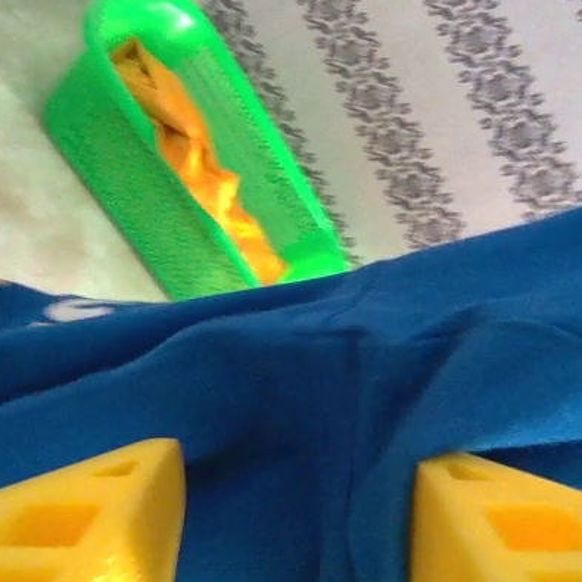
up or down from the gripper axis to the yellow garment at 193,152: down
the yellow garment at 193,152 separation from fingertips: 34.6 centimetres
